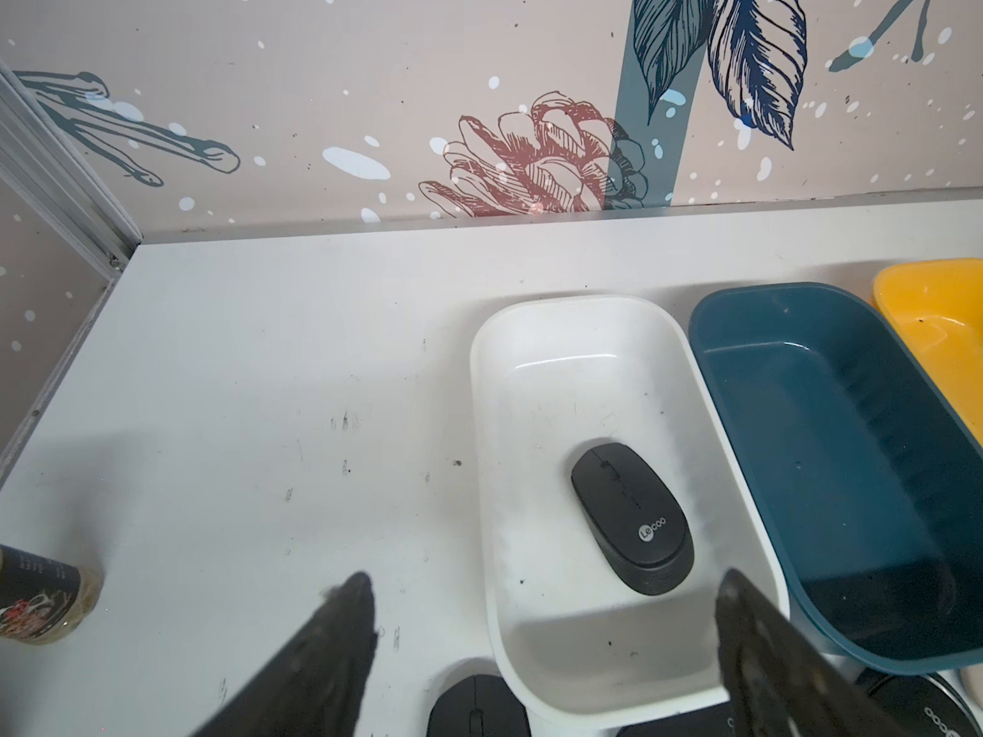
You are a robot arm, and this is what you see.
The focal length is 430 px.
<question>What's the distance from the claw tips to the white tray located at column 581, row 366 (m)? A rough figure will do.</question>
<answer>0.29 m</answer>
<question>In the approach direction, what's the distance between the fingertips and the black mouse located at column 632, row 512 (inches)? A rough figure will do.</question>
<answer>6 in</answer>
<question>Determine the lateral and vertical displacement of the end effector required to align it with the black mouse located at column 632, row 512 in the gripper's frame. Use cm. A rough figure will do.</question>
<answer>Right 6 cm, then down 13 cm</answer>
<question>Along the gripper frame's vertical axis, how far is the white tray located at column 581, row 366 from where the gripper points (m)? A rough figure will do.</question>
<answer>Down 0.10 m</answer>
